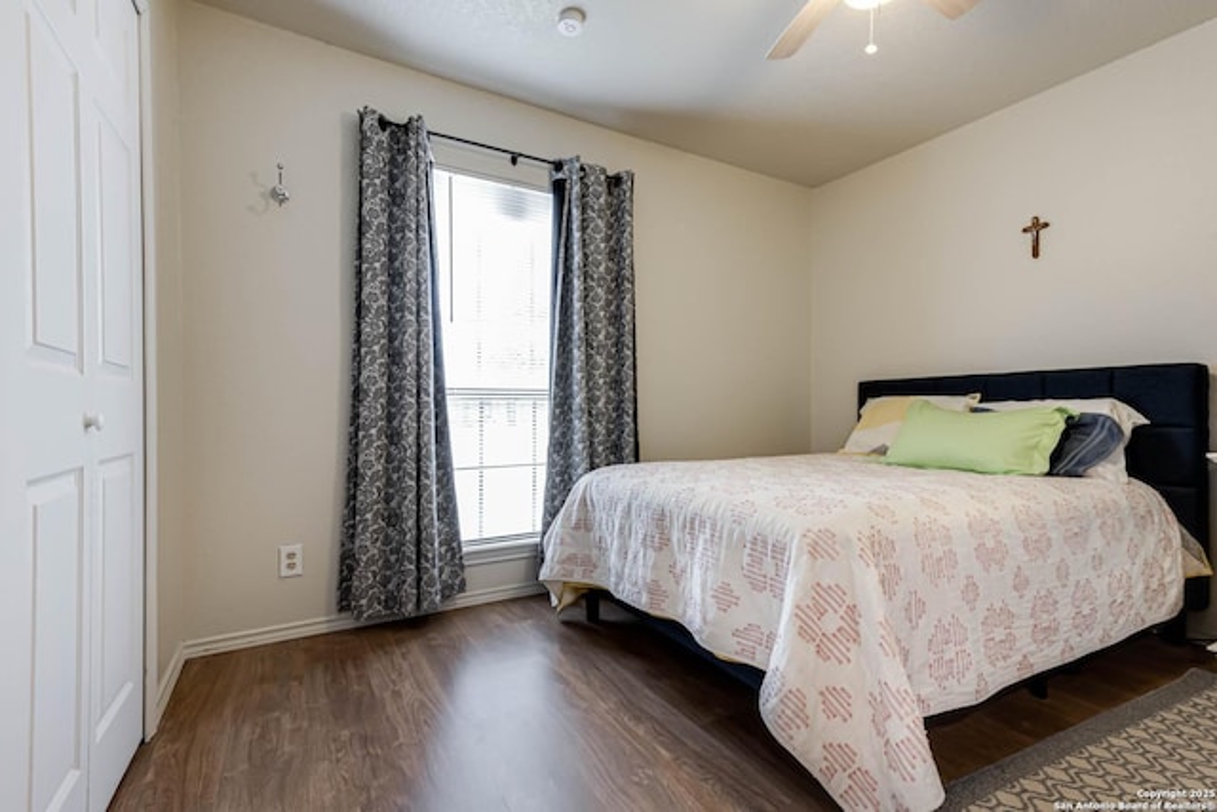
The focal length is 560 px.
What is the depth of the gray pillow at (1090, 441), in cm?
218.6
